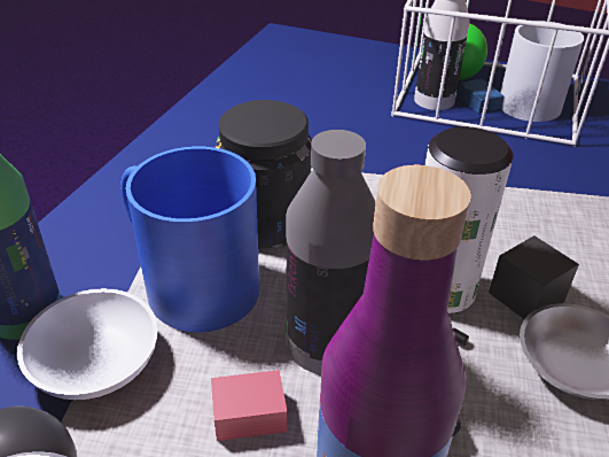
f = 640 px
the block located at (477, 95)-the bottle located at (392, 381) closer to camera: the bottle
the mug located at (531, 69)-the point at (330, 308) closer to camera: the point at (330, 308)
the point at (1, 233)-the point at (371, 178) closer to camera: the point at (1, 233)
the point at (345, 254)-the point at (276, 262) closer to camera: the point at (345, 254)
